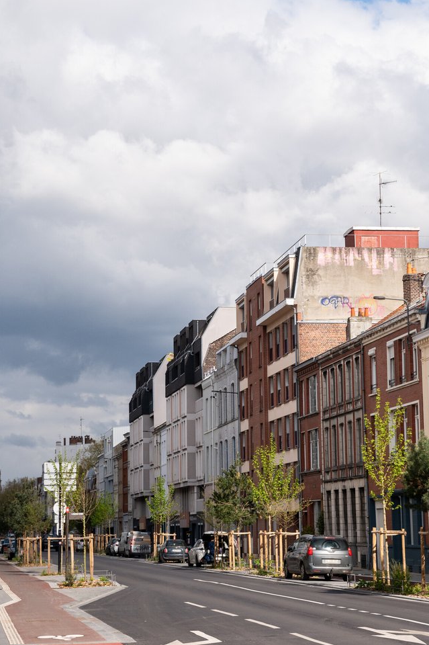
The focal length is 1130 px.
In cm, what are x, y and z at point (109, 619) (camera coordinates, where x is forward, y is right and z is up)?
(2522, -232, -659)

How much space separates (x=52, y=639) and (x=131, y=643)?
172cm

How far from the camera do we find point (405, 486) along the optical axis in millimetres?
33302

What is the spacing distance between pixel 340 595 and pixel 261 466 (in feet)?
114

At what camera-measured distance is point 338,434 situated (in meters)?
60.4

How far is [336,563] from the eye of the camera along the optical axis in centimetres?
4255

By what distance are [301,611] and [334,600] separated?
4028 mm

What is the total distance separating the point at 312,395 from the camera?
65578 millimetres

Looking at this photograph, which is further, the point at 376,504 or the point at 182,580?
the point at 376,504

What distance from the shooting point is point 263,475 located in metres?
58.5

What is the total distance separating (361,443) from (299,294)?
45.8ft

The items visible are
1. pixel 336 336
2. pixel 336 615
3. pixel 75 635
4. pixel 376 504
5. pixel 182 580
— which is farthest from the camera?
pixel 336 336

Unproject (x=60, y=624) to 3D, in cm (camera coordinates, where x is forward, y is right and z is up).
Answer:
(2394, -324, -635)

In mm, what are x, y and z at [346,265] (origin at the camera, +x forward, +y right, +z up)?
(68593, 8014, 3437)

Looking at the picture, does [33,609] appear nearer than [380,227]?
Yes

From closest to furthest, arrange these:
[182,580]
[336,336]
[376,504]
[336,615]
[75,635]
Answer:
1. [75,635]
2. [336,615]
3. [182,580]
4. [376,504]
5. [336,336]

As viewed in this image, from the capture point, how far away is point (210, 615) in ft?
85.0

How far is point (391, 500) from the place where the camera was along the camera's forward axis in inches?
2044

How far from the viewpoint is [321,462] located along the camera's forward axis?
63350 millimetres

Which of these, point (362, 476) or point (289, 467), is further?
point (289, 467)

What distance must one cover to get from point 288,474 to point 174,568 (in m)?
8.59

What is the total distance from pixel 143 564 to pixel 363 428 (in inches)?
829

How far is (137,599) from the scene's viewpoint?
32.8 meters
